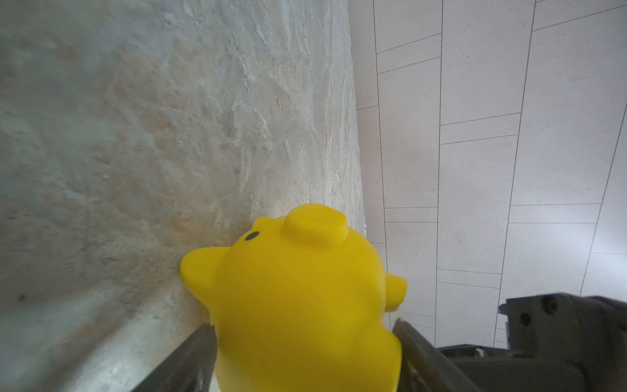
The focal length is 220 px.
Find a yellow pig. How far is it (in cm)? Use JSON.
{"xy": [297, 291], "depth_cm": 8.3}
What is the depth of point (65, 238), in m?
0.078
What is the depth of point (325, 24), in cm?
30.7
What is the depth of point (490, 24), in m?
0.419
